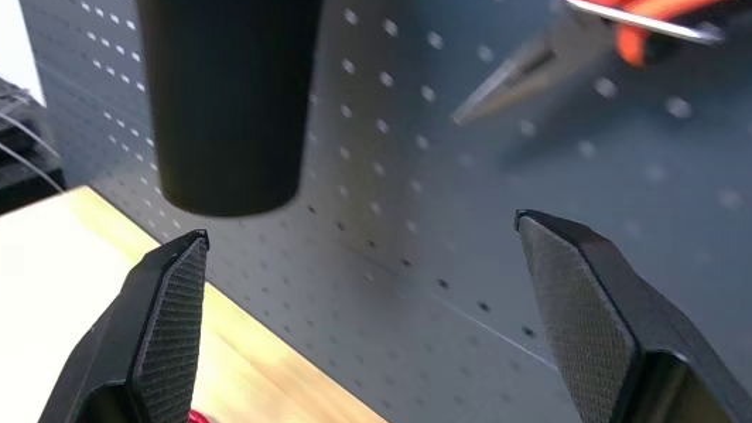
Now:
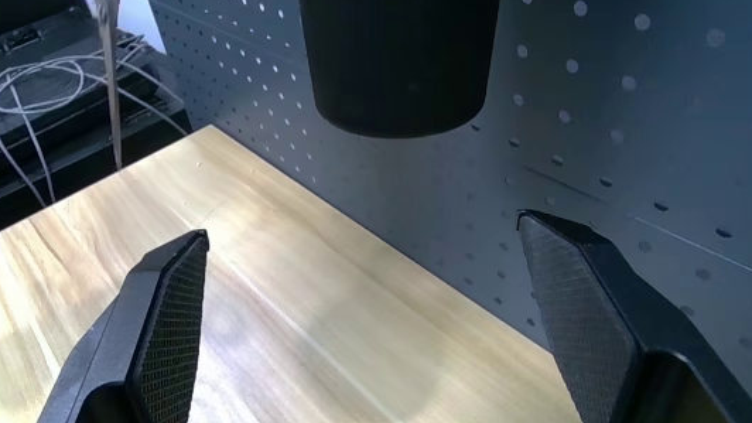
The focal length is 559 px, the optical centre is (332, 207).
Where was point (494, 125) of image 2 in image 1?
[326, 210]
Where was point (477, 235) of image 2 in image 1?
[315, 303]
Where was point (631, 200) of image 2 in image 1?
[422, 278]
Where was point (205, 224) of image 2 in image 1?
[68, 284]
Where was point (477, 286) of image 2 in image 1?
[316, 349]
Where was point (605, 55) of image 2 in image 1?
[400, 163]
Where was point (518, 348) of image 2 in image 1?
[349, 406]
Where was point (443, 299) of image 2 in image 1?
[288, 361]
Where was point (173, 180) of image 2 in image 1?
[39, 239]
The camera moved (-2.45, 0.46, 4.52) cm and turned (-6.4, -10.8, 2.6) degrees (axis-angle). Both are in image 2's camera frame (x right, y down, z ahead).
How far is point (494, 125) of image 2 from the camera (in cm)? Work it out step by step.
Match in image 1: (326, 210)
Lens distortion: small
Without the rotation = (326, 210) rotated by (6.4, 10.8, -2.6) degrees = (431, 145)
Parallax in x = 431 - 494 = -63 px
Pixels from centre = 431 - 332 = 99 px
Depth = (focal length · move right - pixels from centre · move ahead) / parallax = (559 · (-2.45) - 99 · 4.52) / (-63) = (-1369.55 - 447.48) / (-63) = -1817.03 / (-63) = 28.8 cm
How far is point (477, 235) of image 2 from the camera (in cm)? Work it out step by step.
Match in image 1: (315, 303)
Lens distortion: small
Without the rotation = (315, 303) rotated by (6.4, 10.8, -2.6) degrees = (424, 239)
Parallax in x = 424 - 477 = -53 px
Pixels from centre = 424 - 332 = 92 px
Depth = (focal length · move right - pixels from centre · move ahead) / parallax = (559 · (-2.45) - 92 · 4.52) / (-53) = (-1369.55 - 415.84) / (-53) = -1785.39 / (-53) = 33.7 cm
